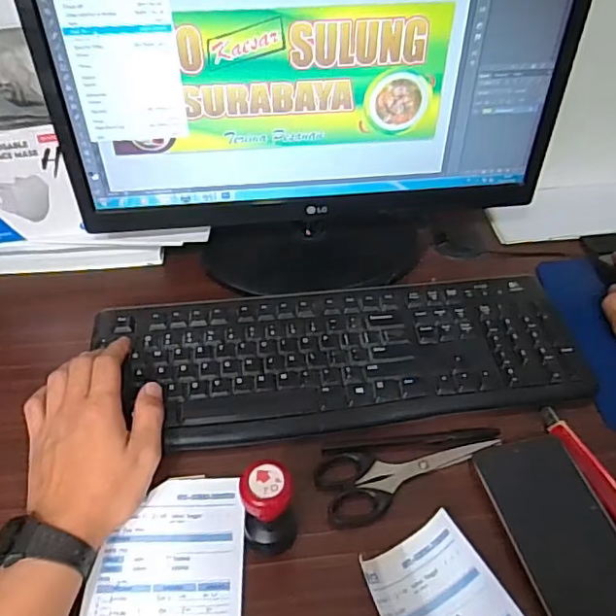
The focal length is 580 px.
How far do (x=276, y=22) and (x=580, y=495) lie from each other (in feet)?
1.411

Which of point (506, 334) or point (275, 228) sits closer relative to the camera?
point (506, 334)

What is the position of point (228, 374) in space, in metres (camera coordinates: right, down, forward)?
(-0.069, 0.058, 0.502)

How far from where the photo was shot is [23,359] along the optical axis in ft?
1.802

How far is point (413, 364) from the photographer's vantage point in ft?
1.685

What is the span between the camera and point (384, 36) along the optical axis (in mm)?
461

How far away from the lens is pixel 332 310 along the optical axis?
0.556 metres

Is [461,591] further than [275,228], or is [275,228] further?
[275,228]

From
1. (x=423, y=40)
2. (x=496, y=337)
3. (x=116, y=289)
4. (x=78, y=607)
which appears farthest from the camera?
(x=116, y=289)

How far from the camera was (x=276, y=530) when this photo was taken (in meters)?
0.411

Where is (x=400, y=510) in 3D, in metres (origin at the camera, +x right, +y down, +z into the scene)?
(0.070, 0.152, 0.435)

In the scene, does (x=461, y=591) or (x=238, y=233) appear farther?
(x=238, y=233)

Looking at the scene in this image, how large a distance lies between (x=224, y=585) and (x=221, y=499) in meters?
0.062

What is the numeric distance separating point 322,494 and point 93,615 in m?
0.176

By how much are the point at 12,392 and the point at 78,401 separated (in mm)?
142

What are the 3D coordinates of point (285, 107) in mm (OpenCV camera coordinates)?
(-19, -170, 491)

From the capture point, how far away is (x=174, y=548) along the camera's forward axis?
1.358ft

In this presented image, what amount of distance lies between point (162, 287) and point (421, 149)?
0.299 metres

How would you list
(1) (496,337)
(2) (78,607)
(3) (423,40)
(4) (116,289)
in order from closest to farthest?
1. (2) (78,607)
2. (3) (423,40)
3. (1) (496,337)
4. (4) (116,289)

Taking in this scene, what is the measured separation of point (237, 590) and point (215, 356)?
197mm

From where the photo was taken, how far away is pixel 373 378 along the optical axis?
500 millimetres

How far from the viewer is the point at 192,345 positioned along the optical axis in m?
0.523

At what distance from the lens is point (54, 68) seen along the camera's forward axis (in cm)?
44.6
